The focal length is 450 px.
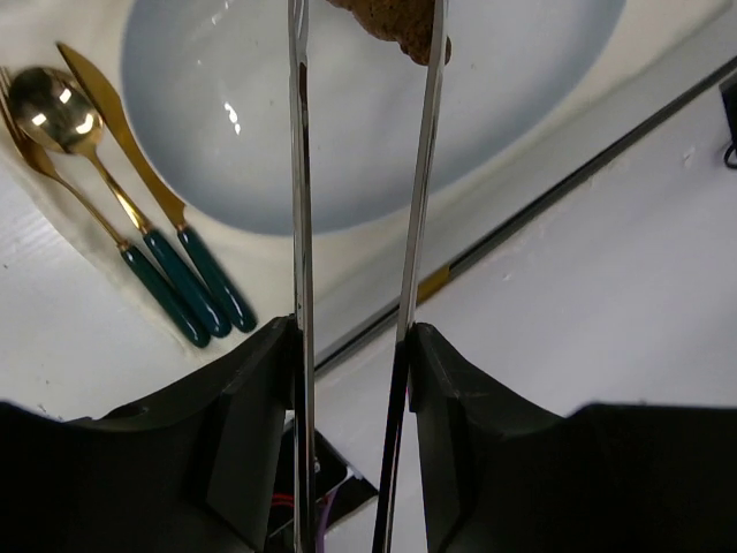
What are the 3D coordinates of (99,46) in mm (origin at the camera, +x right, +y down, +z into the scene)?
(-148, -129, 246)

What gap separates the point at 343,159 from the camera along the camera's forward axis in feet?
0.963

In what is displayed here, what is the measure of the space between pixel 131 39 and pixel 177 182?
7.2 centimetres

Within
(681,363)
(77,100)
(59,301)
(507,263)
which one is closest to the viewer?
(77,100)

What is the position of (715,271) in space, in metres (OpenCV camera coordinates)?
(0.316, -0.009, 0.407)

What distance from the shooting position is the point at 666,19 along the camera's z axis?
0.322 metres

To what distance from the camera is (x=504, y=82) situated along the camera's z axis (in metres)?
0.301

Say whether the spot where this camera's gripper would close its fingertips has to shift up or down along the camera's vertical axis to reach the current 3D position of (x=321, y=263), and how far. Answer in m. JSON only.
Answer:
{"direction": "up", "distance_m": 0.029}

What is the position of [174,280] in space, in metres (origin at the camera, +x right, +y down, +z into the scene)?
(-0.123, 0.000, 0.286)

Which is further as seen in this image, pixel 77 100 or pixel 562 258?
pixel 562 258

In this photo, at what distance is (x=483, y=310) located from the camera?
1.179 feet

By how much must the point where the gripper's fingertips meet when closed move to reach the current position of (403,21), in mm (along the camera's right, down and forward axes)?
(21, -130, 46)

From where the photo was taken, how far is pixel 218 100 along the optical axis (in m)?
0.261

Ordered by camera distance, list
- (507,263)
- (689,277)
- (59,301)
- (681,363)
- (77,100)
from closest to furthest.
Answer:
(77,100)
(59,301)
(507,263)
(689,277)
(681,363)

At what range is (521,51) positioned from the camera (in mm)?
297

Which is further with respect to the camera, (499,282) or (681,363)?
(681,363)

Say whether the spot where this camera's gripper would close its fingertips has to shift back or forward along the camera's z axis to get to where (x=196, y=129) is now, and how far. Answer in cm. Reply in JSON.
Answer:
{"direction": "forward", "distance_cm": 10.6}

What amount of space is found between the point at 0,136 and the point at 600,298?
43.0cm

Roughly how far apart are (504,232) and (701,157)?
181 millimetres

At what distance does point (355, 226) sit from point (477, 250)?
110 mm

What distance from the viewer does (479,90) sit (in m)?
0.300

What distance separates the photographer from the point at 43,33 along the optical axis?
9.32 inches

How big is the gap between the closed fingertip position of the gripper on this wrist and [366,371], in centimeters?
20.8

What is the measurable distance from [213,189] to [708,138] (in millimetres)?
383

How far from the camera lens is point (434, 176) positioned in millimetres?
294

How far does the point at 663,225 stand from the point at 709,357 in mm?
163

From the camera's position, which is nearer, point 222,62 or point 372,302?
point 222,62
